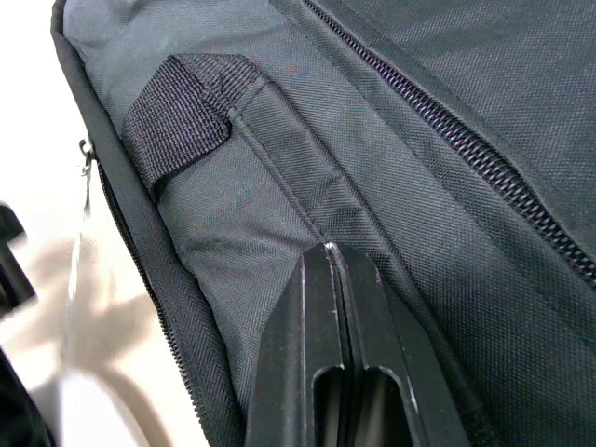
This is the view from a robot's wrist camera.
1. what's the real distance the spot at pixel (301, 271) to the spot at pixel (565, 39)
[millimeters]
94 mm
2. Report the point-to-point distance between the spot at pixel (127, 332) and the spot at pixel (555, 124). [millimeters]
183 mm
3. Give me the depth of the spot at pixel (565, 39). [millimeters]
96 mm
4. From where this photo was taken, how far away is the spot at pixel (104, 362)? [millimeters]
168 mm
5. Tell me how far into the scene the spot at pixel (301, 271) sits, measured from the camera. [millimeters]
77 mm
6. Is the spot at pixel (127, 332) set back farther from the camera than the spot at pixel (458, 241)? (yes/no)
yes
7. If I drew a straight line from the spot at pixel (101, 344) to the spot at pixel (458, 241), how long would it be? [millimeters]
167 mm
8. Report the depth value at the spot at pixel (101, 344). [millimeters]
173 mm
